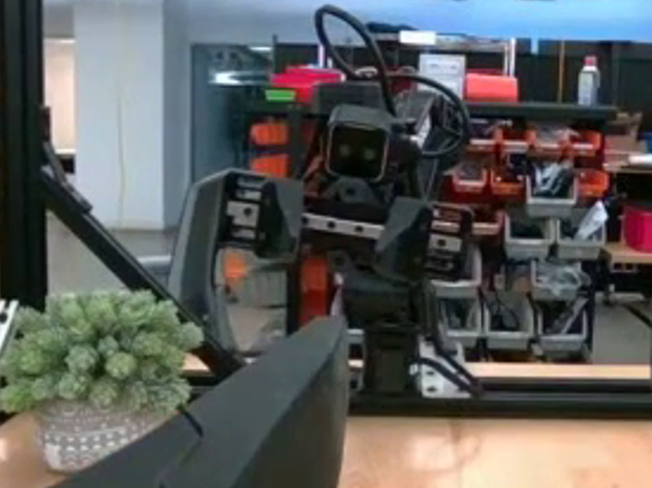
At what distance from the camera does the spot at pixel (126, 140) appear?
5161 mm

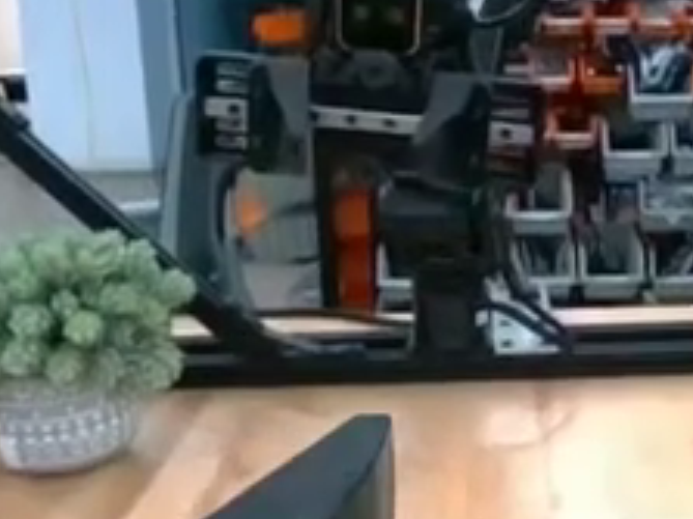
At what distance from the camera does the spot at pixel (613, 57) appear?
2247 mm

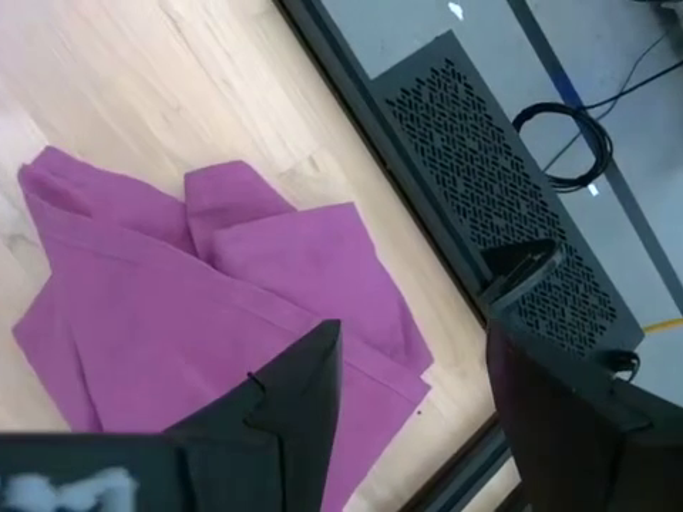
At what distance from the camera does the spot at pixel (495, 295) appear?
301 mm

